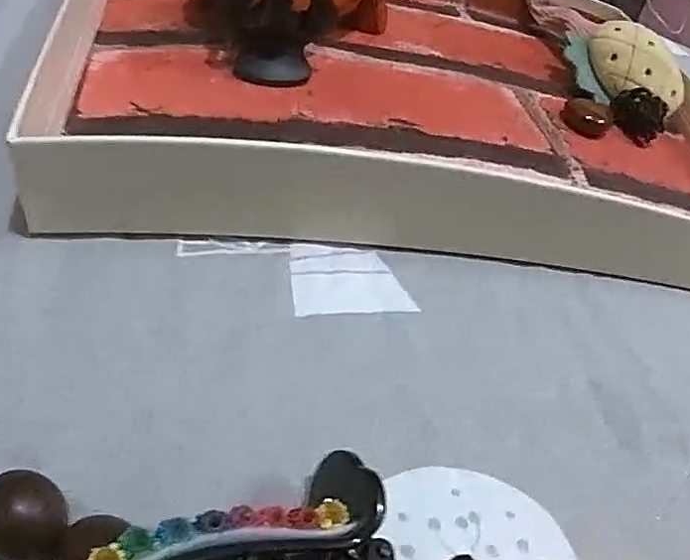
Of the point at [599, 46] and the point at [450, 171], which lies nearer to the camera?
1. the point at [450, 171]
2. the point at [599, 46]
1.
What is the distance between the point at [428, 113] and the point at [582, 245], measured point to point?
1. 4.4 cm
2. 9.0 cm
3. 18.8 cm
2.
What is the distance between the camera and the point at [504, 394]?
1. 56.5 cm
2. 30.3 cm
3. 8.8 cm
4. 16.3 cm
4.
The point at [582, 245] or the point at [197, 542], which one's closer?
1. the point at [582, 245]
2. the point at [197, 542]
2.
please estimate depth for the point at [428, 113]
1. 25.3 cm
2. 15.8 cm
1.
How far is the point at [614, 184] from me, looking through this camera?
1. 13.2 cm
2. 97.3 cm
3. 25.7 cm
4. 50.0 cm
3.
